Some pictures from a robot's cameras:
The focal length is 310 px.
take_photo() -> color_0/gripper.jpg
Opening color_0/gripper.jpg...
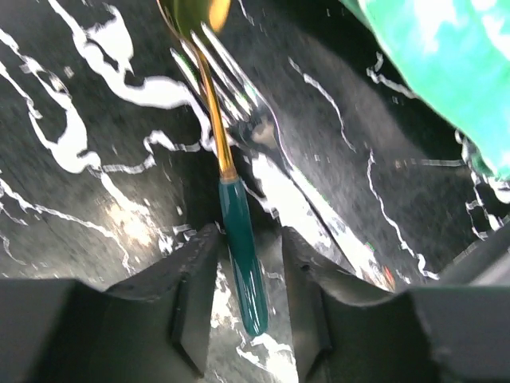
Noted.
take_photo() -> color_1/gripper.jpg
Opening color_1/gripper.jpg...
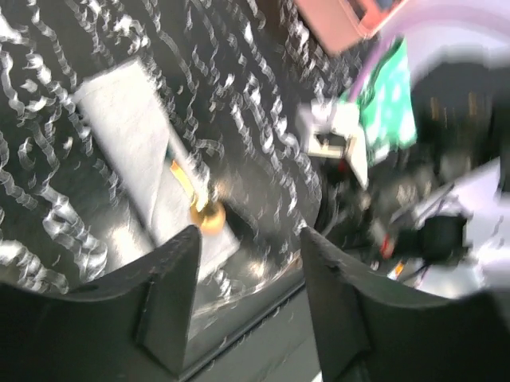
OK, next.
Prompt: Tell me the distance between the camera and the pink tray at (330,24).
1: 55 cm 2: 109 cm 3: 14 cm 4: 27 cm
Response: 1: 55 cm

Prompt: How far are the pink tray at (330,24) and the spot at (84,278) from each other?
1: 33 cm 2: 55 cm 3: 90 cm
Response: 2: 55 cm

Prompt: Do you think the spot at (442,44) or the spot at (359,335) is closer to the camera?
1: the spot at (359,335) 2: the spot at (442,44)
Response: 1: the spot at (359,335)

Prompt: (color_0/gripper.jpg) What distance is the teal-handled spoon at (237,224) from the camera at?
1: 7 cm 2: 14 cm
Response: 2: 14 cm

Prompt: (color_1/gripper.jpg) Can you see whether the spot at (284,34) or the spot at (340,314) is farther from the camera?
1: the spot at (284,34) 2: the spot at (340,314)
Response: 1: the spot at (284,34)

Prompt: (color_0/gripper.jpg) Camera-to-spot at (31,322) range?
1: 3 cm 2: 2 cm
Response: 1: 3 cm

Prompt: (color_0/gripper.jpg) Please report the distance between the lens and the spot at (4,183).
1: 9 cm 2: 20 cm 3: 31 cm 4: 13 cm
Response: 4: 13 cm

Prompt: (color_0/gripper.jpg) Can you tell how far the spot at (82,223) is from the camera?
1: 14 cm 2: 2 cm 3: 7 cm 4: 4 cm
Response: 1: 14 cm

